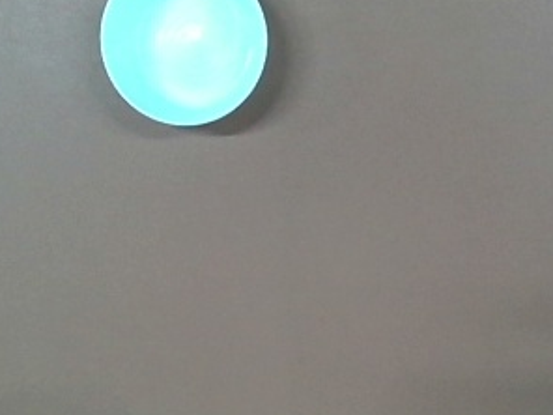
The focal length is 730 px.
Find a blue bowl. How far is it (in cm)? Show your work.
Pixel: (185, 21)
Edges: (99, 40), (266, 40)
Size in pixels = 266 - 99 = 167 px
Real size ≈ 11.9 cm
Distance = focal length · real size / size in pixels = 730 · 11.9 / 167 = 52.0 cm
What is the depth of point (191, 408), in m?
0.59
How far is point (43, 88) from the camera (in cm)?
56.0
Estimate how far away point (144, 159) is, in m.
0.57
